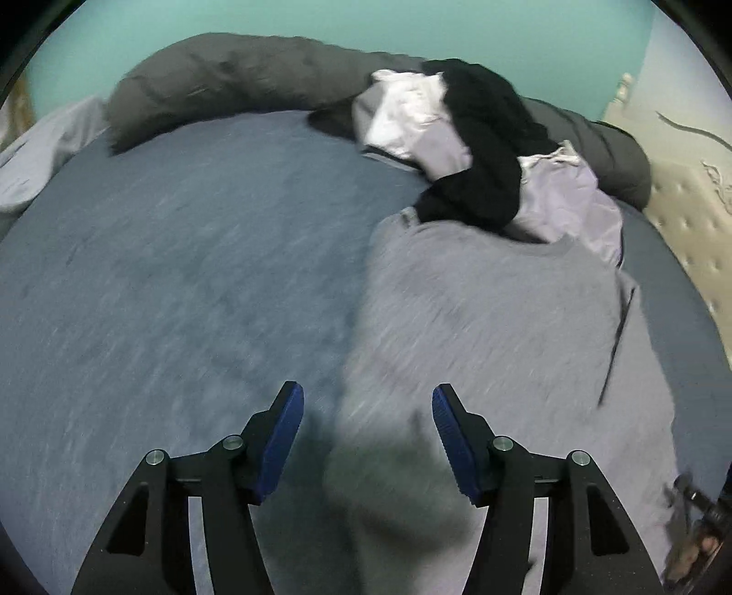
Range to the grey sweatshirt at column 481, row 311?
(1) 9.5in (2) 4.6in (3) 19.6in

(1) 9.5in

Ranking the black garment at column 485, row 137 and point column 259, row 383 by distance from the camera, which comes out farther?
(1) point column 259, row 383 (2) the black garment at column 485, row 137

(2) the black garment at column 485, row 137

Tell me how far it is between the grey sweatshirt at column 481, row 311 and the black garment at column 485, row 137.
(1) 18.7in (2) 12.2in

(2) 12.2in

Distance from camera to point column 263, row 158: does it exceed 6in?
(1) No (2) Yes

(2) Yes

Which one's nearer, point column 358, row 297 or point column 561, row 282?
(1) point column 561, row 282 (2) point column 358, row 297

(2) point column 358, row 297

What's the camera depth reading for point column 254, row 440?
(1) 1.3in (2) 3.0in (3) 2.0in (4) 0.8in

(2) 3.0in

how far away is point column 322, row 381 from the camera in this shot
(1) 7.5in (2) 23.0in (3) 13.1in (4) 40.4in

(1) 7.5in

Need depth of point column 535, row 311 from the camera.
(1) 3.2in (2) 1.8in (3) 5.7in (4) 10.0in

(4) 10.0in

